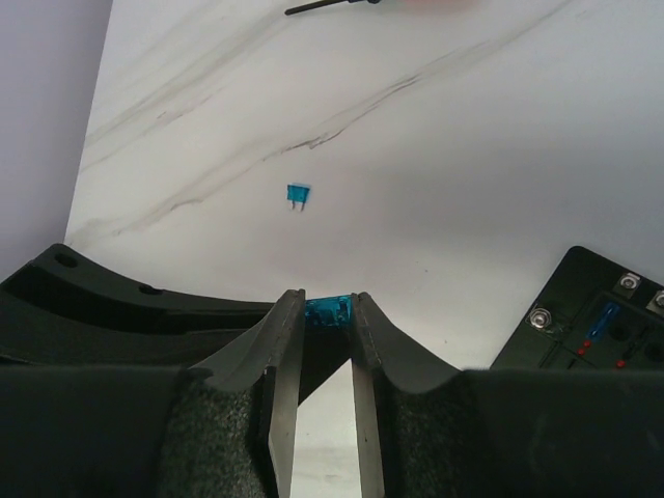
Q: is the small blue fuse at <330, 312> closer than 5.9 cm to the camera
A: No.
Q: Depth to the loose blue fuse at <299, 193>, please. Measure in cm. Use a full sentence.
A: The distance from the camera to the loose blue fuse at <299, 193> is 32 cm.
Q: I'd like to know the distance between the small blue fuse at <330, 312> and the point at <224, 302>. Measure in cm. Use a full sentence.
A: The small blue fuse at <330, 312> and the point at <224, 302> sit about 5 cm from each other.
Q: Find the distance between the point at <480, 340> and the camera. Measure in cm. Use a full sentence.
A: The point at <480, 340> sits 24 cm from the camera.
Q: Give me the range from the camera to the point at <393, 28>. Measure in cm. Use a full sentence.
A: The point at <393, 28> lies at roughly 28 cm from the camera.
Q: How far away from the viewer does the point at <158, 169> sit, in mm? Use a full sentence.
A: The range from the camera to the point at <158, 169> is 429 mm.
